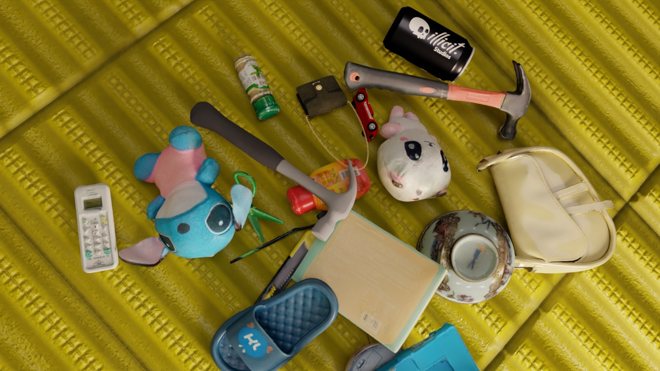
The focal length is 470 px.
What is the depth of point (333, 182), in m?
0.752
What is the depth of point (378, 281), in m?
0.697
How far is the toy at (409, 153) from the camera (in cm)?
79.0
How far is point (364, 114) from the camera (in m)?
0.803
